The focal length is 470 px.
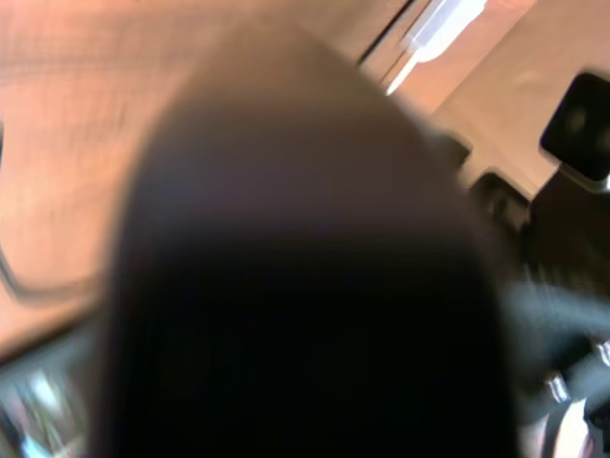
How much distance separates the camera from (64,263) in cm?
31.4

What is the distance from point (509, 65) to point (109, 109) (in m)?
0.730

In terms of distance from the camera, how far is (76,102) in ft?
0.662

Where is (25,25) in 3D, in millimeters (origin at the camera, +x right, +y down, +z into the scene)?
(-99, -72, 155)

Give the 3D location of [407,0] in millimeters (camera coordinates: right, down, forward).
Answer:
(80, -181, 376)

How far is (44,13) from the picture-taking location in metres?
0.157

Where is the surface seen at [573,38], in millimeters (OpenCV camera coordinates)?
(391, -280, 720)

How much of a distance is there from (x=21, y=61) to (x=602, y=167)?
22.8 centimetres

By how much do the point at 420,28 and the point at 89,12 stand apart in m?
0.333

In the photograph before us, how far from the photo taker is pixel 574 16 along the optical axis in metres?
0.710

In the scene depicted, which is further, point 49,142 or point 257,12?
point 257,12

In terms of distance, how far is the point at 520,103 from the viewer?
79.2 centimetres

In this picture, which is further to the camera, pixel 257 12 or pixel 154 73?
pixel 257 12

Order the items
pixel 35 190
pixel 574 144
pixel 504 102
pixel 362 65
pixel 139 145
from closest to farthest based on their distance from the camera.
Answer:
1. pixel 574 144
2. pixel 35 190
3. pixel 139 145
4. pixel 362 65
5. pixel 504 102

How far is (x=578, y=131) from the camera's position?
20.6 centimetres

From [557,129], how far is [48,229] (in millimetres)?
270

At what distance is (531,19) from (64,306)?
0.759m

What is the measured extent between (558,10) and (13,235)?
2.566 feet

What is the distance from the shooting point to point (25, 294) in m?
0.309

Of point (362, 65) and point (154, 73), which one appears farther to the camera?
point (362, 65)

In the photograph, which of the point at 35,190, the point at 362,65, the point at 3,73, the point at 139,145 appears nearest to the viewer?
the point at 3,73

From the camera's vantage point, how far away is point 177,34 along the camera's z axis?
21.5 centimetres

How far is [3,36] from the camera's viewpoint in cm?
15.2
